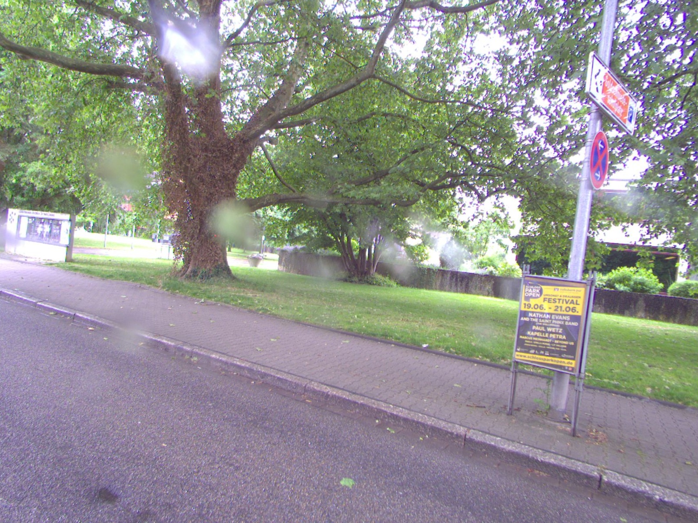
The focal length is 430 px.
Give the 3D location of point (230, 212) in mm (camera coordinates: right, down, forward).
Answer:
(-3775, -1494, 13685)

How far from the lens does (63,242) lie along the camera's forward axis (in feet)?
53.2

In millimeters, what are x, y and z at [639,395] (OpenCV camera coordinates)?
(4034, 1792, 5999)

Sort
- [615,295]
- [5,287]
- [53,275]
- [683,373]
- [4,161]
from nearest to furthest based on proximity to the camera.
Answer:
1. [683,373]
2. [5,287]
3. [53,275]
4. [615,295]
5. [4,161]

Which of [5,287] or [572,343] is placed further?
[5,287]

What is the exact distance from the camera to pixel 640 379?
6.63 meters

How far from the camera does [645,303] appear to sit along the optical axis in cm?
2217

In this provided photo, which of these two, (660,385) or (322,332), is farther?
(322,332)

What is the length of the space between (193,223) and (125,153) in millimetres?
11180

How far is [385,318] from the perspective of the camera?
10.1m

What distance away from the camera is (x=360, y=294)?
17.1 meters

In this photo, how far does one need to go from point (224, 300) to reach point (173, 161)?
4418 mm

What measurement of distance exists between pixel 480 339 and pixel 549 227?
37.3ft

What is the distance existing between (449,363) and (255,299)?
579 cm

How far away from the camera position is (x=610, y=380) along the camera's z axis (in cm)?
649

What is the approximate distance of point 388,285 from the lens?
25696mm

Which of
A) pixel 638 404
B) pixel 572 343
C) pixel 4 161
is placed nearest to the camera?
pixel 572 343

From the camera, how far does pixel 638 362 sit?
793 cm

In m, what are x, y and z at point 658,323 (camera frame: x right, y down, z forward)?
(12.66, 2.45, 17.78)

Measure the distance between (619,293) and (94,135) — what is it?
2564 cm

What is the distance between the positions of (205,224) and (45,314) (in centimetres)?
566

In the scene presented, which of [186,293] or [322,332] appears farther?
[186,293]

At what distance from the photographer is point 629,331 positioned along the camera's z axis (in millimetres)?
13341
